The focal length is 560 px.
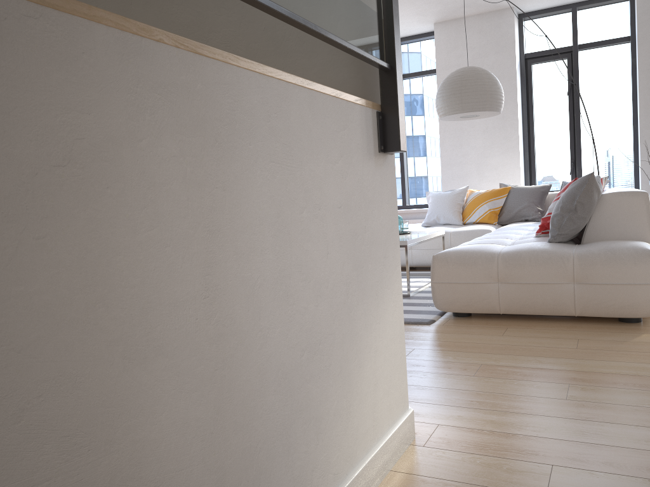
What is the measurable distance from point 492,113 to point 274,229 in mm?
4289

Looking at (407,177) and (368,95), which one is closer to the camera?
(368,95)

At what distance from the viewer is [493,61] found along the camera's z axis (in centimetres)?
702

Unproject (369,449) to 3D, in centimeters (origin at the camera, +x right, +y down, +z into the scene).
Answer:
(12, 56, 152)

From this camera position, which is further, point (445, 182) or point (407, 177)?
point (407, 177)

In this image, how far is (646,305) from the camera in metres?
3.00

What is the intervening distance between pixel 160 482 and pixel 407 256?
359cm

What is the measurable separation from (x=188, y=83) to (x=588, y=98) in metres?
7.20

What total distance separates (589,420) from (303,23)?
1.56 m

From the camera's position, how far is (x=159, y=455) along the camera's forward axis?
823 millimetres

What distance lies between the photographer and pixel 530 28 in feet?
23.7

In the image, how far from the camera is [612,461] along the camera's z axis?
158cm

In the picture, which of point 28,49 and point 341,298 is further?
point 341,298

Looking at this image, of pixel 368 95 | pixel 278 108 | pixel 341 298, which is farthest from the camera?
pixel 368 95

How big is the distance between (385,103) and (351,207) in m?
0.38

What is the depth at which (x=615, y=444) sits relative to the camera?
1.68m

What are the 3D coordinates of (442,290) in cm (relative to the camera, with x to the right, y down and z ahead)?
(73, 29, 349)

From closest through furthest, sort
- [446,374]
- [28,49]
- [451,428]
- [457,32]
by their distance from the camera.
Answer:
[28,49] < [451,428] < [446,374] < [457,32]

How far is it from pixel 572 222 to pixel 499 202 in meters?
2.61

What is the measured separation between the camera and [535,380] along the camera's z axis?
2.29 m

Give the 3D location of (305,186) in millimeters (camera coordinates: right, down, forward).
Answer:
(-43, -125, 1238)

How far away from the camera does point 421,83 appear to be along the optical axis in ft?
26.0

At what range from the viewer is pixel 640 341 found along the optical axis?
9.02 feet
